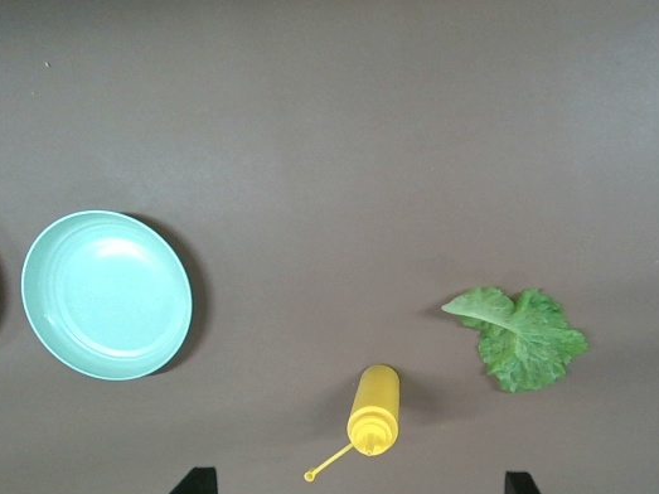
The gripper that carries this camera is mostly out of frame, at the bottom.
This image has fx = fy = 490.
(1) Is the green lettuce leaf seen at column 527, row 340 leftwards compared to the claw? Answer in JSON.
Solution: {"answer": false}
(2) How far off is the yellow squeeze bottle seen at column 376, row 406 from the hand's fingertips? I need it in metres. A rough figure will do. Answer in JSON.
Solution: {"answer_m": 0.29}
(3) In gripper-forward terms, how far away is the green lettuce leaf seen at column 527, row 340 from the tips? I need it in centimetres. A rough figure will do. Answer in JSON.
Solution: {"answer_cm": 39}
